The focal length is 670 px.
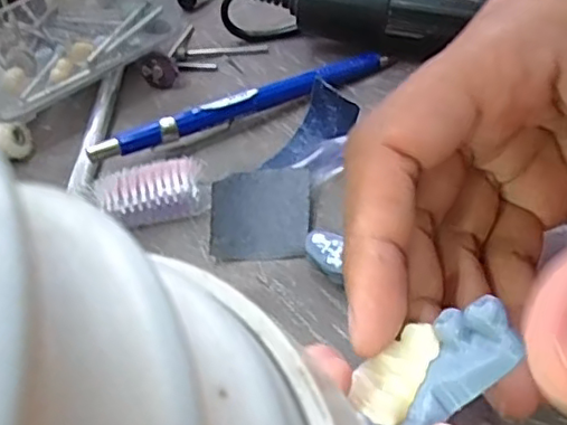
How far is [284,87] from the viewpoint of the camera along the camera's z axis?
0.257 m

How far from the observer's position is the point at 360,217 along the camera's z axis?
0.471 feet

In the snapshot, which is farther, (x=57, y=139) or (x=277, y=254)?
(x=57, y=139)

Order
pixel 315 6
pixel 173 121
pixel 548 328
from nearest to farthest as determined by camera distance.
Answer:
pixel 548 328
pixel 173 121
pixel 315 6

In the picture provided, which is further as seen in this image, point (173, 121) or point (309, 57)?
point (309, 57)

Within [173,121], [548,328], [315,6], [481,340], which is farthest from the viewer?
[315,6]

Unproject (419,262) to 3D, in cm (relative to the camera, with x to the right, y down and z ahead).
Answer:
(3.2, 1.2, 15.7)

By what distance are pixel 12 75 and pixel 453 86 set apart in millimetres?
184

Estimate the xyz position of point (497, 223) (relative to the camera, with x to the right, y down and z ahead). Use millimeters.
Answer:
(57, 3, 181)

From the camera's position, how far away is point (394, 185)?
0.471 feet

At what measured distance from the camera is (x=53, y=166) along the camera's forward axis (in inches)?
10.00

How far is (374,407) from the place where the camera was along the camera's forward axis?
133 millimetres

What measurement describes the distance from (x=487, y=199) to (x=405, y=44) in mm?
115

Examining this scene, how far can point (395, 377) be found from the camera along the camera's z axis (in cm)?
14.0

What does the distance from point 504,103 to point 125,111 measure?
17.1cm

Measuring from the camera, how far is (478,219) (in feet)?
0.577

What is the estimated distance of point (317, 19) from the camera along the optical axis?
0.914ft

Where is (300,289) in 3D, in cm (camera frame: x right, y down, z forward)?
(0.5, 2.4, 21.0)

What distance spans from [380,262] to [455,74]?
44mm

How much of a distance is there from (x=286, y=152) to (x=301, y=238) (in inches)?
1.70

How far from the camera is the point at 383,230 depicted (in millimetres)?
142

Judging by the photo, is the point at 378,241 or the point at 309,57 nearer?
the point at 378,241
